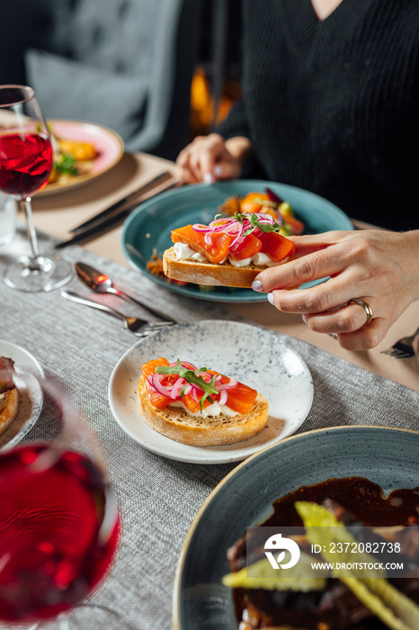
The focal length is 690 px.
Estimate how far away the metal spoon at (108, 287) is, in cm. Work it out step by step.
Opposite edges: (77, 261), (171, 324)
True size across the line of sight ≈ 10.7 cm
Size in the image = √((171 − 77)² + (324 − 261)²) = 113 px
Depth = focal length × true size / size in the image = 690 × 10.7 / 113 = 65.3 cm
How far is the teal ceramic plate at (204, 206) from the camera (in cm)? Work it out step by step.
Opposite edges: (122, 229), (353, 229)
True size across the line of sight ≈ 25.0 cm
Size in the image = 353 − 122 = 231 px
Depth = focal length × true size / size in the image = 690 × 25.0 / 231 = 74.7 cm
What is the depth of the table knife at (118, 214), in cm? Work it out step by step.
Opposite edges: (64, 248), (175, 182)
True size across the line of sight ≈ 14.0 cm
Size in the image = √((175 − 64)² + (248 − 182)²) = 129 px
Depth = focal length × true size / size in the image = 690 × 14.0 / 129 = 74.9 cm
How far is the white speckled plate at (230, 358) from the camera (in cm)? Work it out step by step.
Opposite edges: (107, 391), (313, 391)
True size across the line of sight ≈ 16.1 cm
Size in the image = 313 − 107 = 206 px
Depth = focal length × true size / size in the image = 690 × 16.1 / 206 = 53.9 cm
